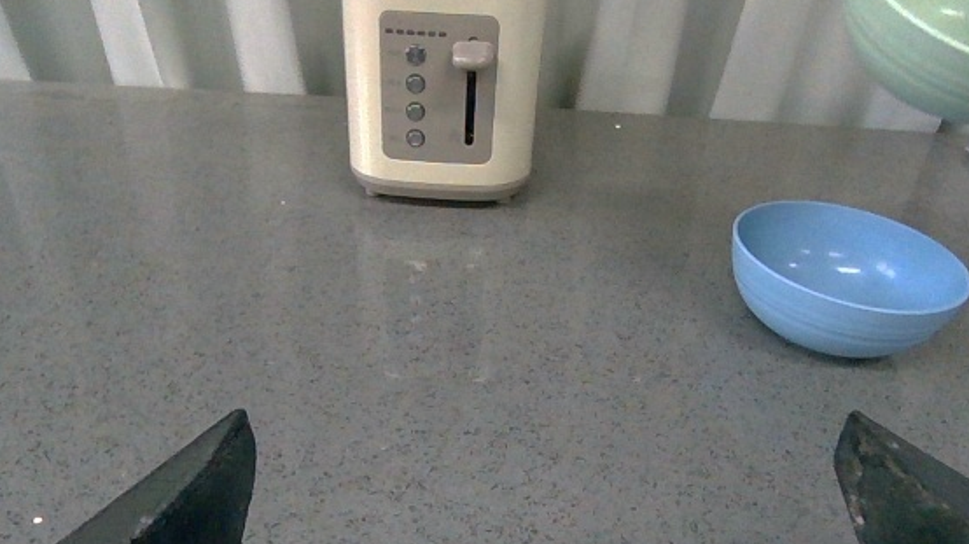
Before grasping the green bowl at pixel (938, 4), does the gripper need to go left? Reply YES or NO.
NO.
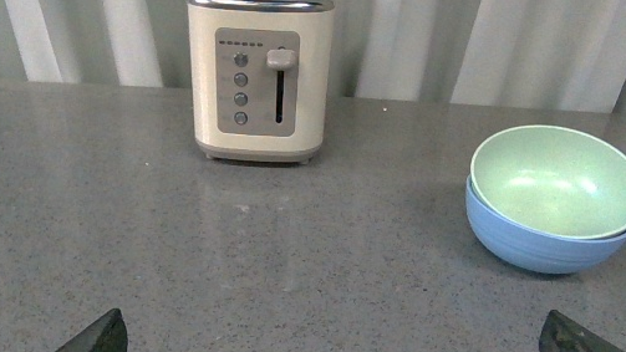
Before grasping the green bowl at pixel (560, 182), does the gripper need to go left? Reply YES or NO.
NO.
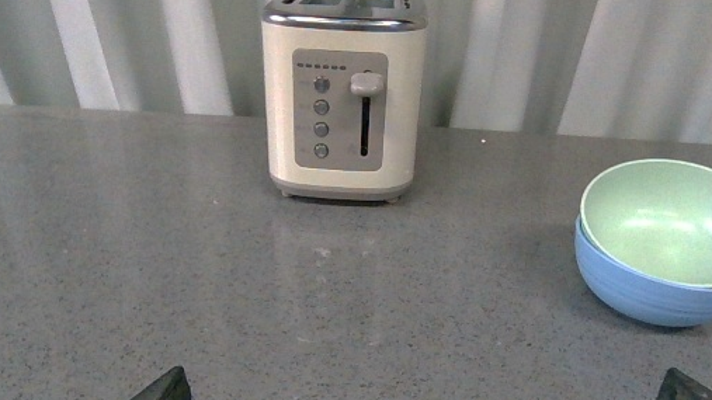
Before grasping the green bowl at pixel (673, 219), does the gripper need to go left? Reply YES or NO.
NO.
